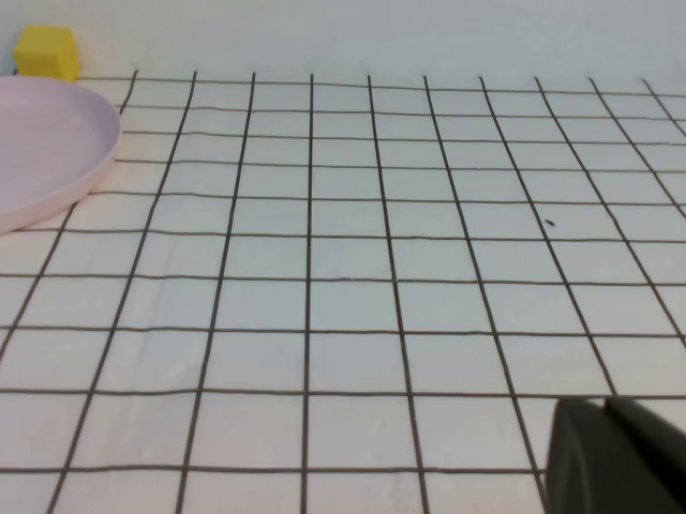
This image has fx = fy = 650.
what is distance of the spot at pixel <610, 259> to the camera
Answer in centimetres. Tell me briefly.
From where the picture was taken, the spot at pixel <610, 259> is about 43.0 centimetres away.
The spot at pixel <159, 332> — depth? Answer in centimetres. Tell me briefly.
From the lens, the spot at pixel <159, 332> is about 36.2 centimetres away.
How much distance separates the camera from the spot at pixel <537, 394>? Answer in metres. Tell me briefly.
The z-distance from the camera to the spot at pixel <537, 394> is 0.348 metres.
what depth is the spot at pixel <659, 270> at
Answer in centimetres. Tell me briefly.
Measured from the camera, the spot at pixel <659, 270> is 42.7 centimetres away.
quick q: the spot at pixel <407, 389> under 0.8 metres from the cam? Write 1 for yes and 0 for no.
1
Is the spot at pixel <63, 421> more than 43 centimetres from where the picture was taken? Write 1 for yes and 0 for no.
0
